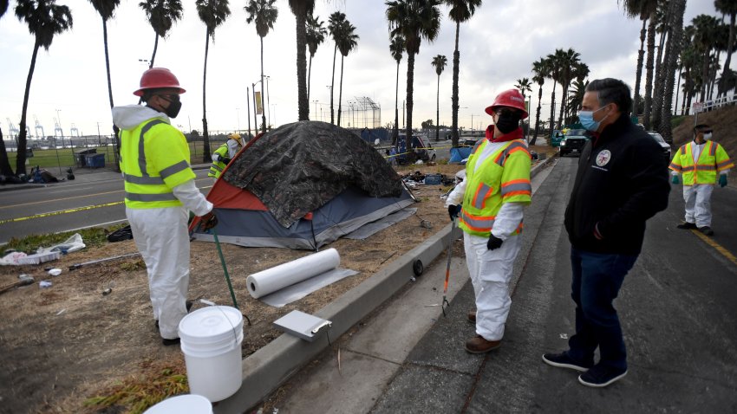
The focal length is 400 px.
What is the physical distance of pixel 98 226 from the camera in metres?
8.01

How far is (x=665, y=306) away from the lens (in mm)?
3904

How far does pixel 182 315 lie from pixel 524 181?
2.86 m

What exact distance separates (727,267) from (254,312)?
5.65m

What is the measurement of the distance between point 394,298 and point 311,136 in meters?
3.57

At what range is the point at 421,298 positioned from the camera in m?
4.27

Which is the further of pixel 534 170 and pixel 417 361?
pixel 534 170

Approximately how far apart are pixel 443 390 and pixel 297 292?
2085 millimetres

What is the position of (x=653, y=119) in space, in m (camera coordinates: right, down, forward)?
(17.31, -5.35, 24.09)

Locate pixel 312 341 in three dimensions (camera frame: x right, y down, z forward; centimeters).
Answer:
(-44, 106, 311)

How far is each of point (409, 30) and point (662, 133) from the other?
14.9 meters

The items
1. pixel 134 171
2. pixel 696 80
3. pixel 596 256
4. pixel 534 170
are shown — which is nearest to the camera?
pixel 596 256

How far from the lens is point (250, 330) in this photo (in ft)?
11.3

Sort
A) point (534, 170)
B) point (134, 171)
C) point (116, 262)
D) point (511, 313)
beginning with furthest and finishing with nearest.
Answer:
point (534, 170), point (116, 262), point (511, 313), point (134, 171)

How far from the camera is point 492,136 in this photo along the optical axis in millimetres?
3084

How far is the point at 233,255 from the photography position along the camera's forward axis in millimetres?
5691

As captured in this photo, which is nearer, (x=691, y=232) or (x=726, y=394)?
(x=726, y=394)

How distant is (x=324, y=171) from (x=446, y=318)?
11.4 ft

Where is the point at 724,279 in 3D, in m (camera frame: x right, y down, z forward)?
(4.06, 0.83, 4.52)

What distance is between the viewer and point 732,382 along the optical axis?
8.80ft

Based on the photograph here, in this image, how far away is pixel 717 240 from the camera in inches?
241

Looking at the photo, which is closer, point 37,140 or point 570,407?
point 570,407

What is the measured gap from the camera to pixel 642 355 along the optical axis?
3049mm
